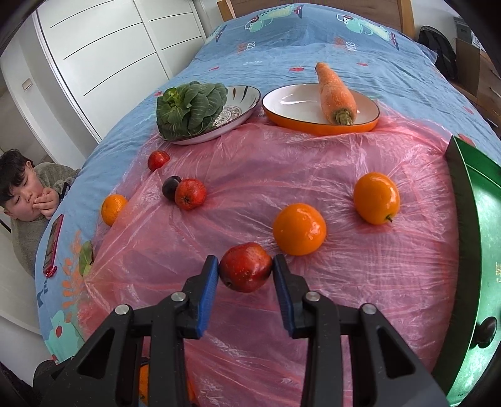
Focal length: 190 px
Q1. Would choosing the dark red fruit @ column 246, row 265 be an error if the request was for whichever of the dark red fruit @ column 246, row 265 and the carrot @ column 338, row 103 is further left in the image?
A1. no

Q2. Would a depth camera at this viewpoint give the green leaf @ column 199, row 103 a lesser depth reading than the dark red fruit @ column 246, row 265?
A2. no

Q3. If a depth map placed the dark red fruit @ column 246, row 265 at the distance where the carrot really is, would the mapped distance for the dark red fruit @ column 246, row 265 be too high or too low?
A3. too high

Q4. Suppose the photo is turned upside down. Does the green leaf end up nearer the bottom than the dark red fruit @ column 246, row 265?
A4. yes

Q5. If x-coordinates increased from the right edge toward the left edge, would the carrot have a lower x-coordinate than the green leaf?
A5. yes

Q6. Using top-left origin pixel coordinates, which of the carrot or the dark red fruit @ column 246, row 265 has the minimum vertical coordinate?
A6. the carrot

